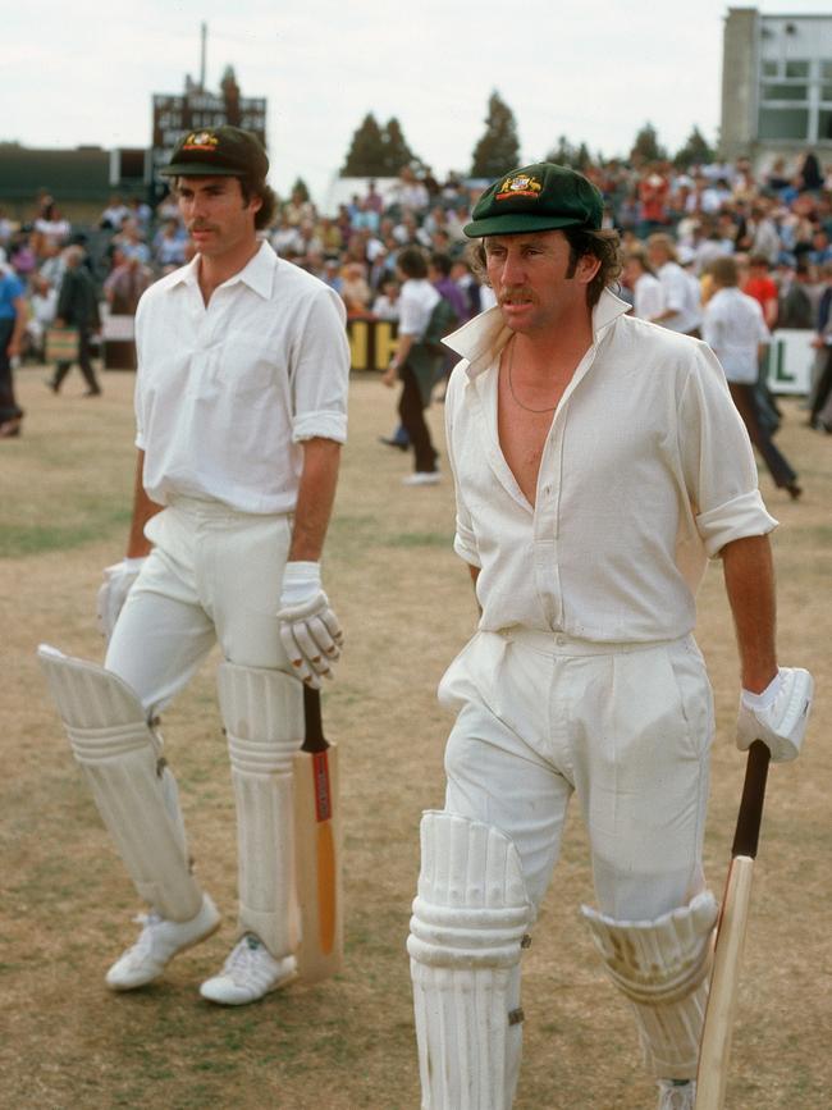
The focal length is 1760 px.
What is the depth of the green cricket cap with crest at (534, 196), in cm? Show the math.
Endpoints: (472, 210), (603, 200)
Actual span ≈ 25.5 cm
Span in the image = sqrt((603 - 472)^2 + (210 - 200)^2) = 131 px
Distance = focal length * actual span / span in the image = 1760 * 25.5 / 131 = 342.6 cm
